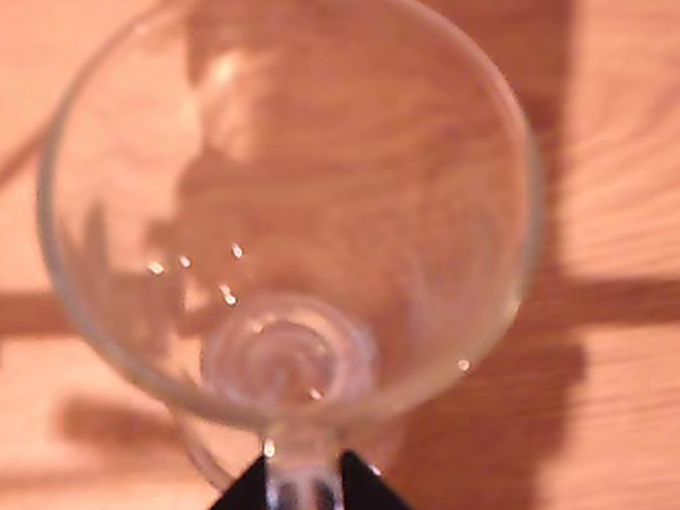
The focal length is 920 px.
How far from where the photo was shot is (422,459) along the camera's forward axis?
0.756 feet

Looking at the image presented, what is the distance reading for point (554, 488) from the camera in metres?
0.230

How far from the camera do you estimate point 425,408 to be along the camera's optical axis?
230 mm

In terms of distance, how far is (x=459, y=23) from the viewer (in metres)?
0.235

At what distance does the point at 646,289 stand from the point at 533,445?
0.047 meters

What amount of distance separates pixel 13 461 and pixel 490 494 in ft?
0.394

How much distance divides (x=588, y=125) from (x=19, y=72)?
0.143 metres

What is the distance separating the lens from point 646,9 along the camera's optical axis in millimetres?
234

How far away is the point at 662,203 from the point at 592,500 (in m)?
0.075

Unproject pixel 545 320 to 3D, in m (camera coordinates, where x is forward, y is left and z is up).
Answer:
(0.232, -0.051, -0.016)

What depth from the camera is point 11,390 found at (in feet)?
0.755

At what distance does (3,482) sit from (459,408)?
117 millimetres

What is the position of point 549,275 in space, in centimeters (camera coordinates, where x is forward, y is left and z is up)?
(23.2, -5.2, -0.5)

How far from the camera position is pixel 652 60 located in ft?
0.767

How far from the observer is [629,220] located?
0.233 metres

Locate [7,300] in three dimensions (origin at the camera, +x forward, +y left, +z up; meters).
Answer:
(0.231, 0.085, -0.011)

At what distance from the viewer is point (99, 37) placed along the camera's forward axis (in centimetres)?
23.4

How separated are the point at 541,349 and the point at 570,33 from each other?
78 mm
